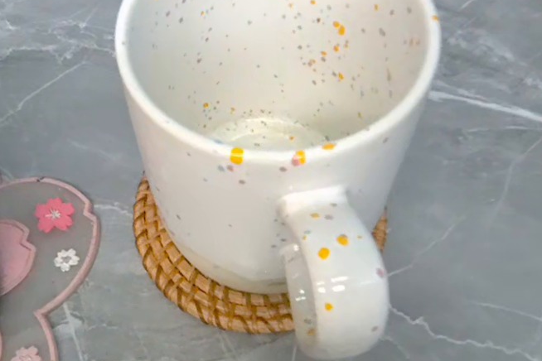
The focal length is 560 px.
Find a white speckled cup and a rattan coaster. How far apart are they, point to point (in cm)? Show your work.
White speckled cup: at (277, 84), depth ≈ 23.0 cm
Rattan coaster: at (205, 299), depth ≈ 22.0 cm
Difference across the image ≈ 8.7 cm
Depth difference = 23.0 - 22.0 = 1.0 cm
Total distance = √(difference across the image² + depth difference²) = √(8.7² + 1.0²) = 8.8 cm
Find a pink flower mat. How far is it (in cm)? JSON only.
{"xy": [22, 291], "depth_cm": 23.5}
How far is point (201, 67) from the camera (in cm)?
21.2
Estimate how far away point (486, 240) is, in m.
0.230
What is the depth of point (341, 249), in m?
0.129
